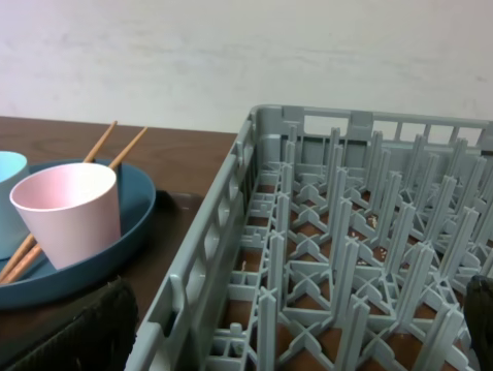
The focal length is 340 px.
1. Still short of the dark blue plate near (44, 284) after the jaws advance 200mm straight ahead?
No.
2. Along the approach direction, how far is the pale pink cup near (63, 197) past the fingertips? In mm, please.
197mm.
3. Sideways distance, fingertips to the dark blue plate near (44, 284)? In mm, please.
Left 187mm.
